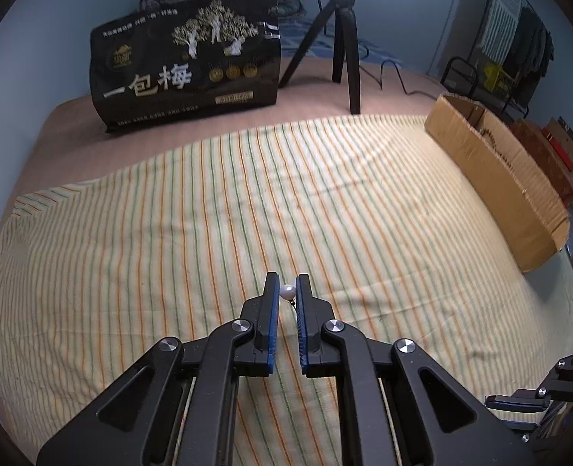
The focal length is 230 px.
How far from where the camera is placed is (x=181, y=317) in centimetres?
13.1

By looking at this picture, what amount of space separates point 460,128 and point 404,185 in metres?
0.126

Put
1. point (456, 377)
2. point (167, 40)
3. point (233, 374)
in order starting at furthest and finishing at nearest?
point (167, 40)
point (456, 377)
point (233, 374)

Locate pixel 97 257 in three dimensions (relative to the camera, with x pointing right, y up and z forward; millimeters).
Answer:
(-151, -22, 141)

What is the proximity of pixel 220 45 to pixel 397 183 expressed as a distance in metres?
0.248

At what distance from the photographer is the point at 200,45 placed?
0.186m

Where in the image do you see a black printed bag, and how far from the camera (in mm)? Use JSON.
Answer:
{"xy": [186, 62], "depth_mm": 192}

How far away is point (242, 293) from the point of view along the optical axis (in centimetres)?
14.5

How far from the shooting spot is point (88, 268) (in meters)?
0.134

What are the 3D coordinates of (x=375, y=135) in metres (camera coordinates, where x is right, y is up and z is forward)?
(0.108, 0.117, 0.249)

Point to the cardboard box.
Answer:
(500, 179)

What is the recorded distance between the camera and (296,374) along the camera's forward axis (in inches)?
4.78

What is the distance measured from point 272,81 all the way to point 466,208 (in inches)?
10.82

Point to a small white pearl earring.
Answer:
(286,292)

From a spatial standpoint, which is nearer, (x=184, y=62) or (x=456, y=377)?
(x=456, y=377)

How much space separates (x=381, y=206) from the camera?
191 mm

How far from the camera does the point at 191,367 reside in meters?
0.066

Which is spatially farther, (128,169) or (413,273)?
(128,169)

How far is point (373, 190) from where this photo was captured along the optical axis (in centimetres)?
20.1

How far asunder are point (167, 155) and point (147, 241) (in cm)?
9.6

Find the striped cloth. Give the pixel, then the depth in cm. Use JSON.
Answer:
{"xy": [208, 217], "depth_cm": 17.1}

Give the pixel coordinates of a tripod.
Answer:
(344, 47)
